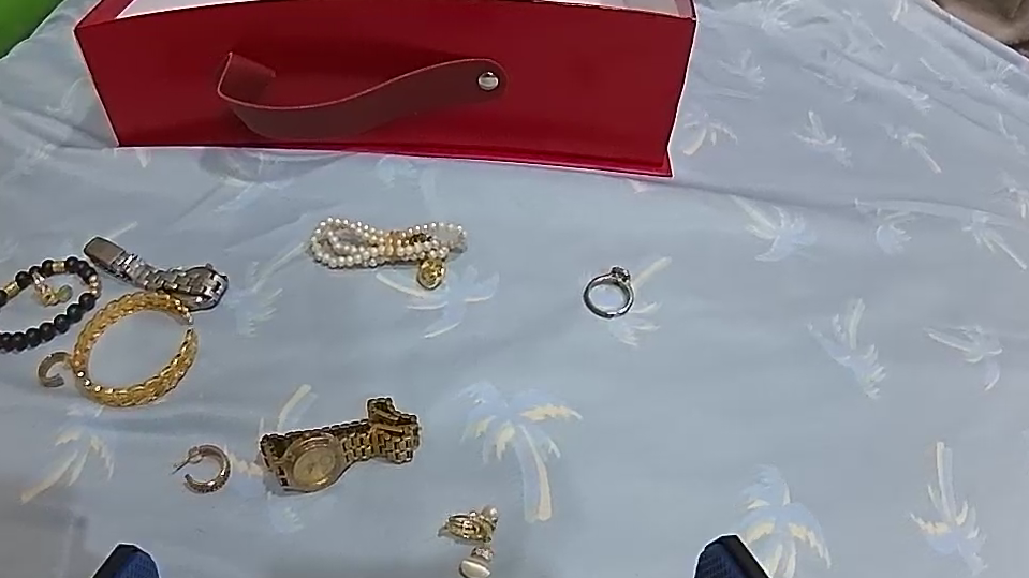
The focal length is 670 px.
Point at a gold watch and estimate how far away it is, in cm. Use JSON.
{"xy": [337, 451], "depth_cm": 22.4}
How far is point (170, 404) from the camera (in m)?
0.25
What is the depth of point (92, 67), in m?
0.31
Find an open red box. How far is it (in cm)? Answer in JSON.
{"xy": [396, 76], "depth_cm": 30.4}
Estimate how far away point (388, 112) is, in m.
0.30
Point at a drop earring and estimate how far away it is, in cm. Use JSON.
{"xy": [480, 536], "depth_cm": 21.2}
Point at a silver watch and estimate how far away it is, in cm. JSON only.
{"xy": [155, 275], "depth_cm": 28.9}
